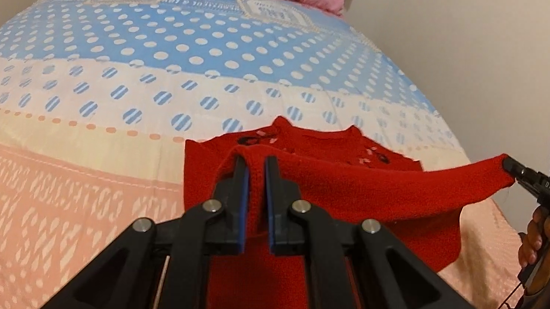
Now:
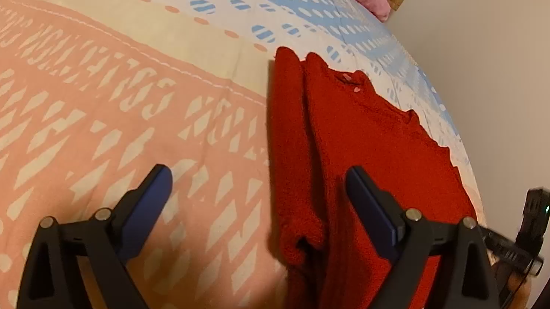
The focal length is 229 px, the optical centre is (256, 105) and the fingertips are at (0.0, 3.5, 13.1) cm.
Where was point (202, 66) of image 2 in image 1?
[136, 175]
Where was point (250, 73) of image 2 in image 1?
[169, 168]
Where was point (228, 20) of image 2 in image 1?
[152, 122]
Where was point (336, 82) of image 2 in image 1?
[247, 144]
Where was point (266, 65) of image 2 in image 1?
[182, 155]
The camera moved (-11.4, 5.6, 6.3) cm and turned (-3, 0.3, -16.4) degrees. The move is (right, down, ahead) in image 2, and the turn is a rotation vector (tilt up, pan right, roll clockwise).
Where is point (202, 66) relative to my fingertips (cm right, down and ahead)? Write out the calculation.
In image 1: (136, 175)
Lens distortion: too large to triangulate
Depth by eye ≈ 16.9 cm
Right of the camera ≈ -4.1 cm
Down from the camera ≈ -3.0 cm
Offset = (right, down, depth) - fingertips = (-4.1, -3.0, 16.9) - (0.0, 3.5, 13.1) = (-4.1, -6.5, 3.8) cm
Is that point where the fingertips would close? no
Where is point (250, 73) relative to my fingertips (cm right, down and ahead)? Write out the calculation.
In image 1: (169, 168)
Lens distortion: too large to triangulate
Depth by eye ≈ 19.1 cm
Right of the camera = (x - centre x) × depth / focal length = (250 - 256) × 19.1 / 229 = -0.5 cm
Down from the camera = (y - centre y) × depth / focal length = (73 - 105) × 19.1 / 229 = -2.7 cm
Offset = (right, down, depth) - fingertips = (-0.5, -2.7, 19.1) - (0.0, 3.5, 13.1) = (-0.5, -6.2, 6.0) cm
Is that point where the fingertips would close? no
